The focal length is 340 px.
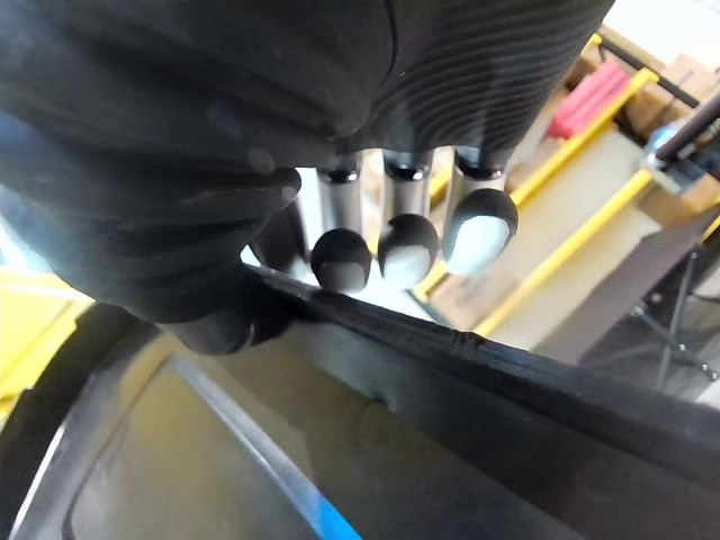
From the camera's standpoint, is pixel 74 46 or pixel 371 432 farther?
pixel 371 432

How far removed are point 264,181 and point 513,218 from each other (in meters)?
0.092

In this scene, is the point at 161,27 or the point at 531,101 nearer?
the point at 161,27

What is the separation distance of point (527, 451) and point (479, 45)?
0.249 feet

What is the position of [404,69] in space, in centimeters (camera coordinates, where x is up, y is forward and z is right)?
(4.2, 6.7, 1.0)

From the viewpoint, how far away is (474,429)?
0.224 feet

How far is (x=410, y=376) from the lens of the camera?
7.7 centimetres

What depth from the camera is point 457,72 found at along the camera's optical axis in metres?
0.070

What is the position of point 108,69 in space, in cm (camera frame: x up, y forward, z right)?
(2.4, 3.7, -2.7)

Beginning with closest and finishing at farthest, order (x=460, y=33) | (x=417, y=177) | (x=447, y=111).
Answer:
(x=460, y=33) → (x=447, y=111) → (x=417, y=177)

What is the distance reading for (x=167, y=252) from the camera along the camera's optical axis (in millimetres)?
59

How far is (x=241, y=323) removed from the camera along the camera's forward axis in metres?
0.089

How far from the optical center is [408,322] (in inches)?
3.19

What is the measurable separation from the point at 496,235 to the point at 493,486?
0.082 meters

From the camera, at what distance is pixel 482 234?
0.119m

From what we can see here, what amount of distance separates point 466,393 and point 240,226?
57 millimetres

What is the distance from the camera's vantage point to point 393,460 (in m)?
0.077

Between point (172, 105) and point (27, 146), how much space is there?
0.72 inches

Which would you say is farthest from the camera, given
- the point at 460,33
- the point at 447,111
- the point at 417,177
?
the point at 417,177

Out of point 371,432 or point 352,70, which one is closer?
point 352,70

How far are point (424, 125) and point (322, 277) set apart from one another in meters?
0.055

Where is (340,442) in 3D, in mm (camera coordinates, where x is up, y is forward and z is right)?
(-39, 83, -3)

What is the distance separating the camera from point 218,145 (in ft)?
0.165
